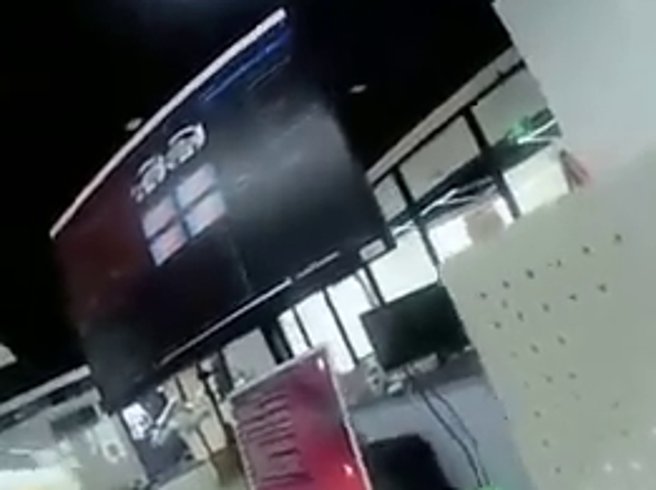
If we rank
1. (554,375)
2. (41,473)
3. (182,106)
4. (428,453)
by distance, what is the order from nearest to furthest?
(41,473)
(554,375)
(182,106)
(428,453)

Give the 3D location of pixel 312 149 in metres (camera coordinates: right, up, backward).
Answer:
(-0.021, 0.113, -0.627)

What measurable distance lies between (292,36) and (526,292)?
0.460 metres

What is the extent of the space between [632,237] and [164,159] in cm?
64.1

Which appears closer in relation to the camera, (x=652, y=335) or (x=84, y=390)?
(x=652, y=335)

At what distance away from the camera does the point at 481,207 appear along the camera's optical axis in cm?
437.9

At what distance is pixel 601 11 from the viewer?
237.0 cm

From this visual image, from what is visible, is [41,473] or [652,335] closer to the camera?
[41,473]

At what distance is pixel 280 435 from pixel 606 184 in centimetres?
66.0

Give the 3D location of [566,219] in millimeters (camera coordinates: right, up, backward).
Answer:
(148, 18, -310)

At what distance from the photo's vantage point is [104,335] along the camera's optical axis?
82.9cm

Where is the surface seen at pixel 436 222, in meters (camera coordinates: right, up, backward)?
(1.001, 0.216, -4.906)

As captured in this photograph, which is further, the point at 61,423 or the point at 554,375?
the point at 61,423

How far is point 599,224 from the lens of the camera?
0.954 ft

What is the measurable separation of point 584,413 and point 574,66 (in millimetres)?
2738

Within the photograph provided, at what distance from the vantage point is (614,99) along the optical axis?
2433mm

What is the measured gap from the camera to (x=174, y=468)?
15.000 feet

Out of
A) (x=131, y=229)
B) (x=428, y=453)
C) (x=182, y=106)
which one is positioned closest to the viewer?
(x=182, y=106)

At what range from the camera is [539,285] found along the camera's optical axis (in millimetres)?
341

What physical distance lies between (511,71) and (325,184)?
3.617 meters

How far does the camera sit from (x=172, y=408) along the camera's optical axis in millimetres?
4778

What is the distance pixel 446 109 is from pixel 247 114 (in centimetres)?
387.1

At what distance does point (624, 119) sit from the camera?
2.417 m
